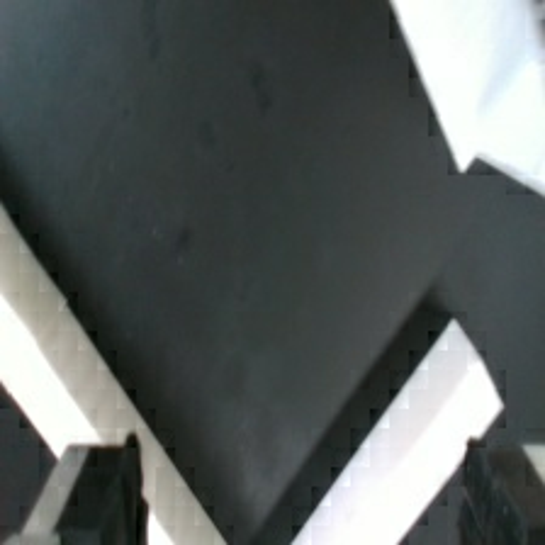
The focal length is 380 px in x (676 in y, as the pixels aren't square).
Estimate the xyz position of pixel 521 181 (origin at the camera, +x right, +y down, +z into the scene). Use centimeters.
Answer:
(12.9, -2.6, 20.3)

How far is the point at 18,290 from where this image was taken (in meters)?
0.187

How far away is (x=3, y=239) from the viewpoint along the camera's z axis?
19.2 centimetres

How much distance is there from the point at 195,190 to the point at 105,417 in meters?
0.081

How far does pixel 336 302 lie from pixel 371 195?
1.48 inches

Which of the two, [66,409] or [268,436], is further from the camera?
[268,436]

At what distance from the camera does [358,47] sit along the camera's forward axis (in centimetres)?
19.0

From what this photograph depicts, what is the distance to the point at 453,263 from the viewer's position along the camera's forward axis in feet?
0.691

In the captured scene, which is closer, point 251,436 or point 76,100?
point 76,100

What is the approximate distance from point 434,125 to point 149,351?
16.7cm

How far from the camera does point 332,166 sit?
200 millimetres

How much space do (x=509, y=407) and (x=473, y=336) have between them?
0.036m

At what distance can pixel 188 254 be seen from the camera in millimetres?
207

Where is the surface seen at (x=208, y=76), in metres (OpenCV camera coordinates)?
(-0.034, -0.054, 0.191)

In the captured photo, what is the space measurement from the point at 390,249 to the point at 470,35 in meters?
0.070

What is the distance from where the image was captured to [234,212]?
0.667 ft

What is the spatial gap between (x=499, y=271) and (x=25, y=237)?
255 mm

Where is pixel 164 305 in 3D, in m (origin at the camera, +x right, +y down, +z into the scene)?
(-0.062, 0.012, 0.212)

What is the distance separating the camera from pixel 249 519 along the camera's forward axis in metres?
0.236

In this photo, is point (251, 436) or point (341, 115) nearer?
point (341, 115)

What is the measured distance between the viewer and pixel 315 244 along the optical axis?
207 mm
